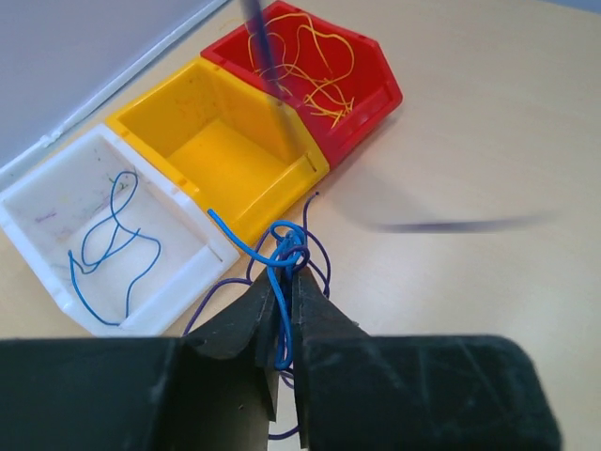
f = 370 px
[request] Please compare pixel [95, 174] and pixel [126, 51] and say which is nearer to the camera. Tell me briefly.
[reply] Pretty sure it's pixel [95, 174].
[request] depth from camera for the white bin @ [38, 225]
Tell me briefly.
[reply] The white bin @ [38, 225] sits about 33.7 centimetres away.
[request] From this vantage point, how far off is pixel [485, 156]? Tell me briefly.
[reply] It's roughly 37.9 centimetres from the lens.
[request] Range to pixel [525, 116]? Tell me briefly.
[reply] The camera is 40.0 centimetres from pixel [525, 116].
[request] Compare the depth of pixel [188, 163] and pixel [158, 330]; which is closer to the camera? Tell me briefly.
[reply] Pixel [158, 330] is the nearer one.
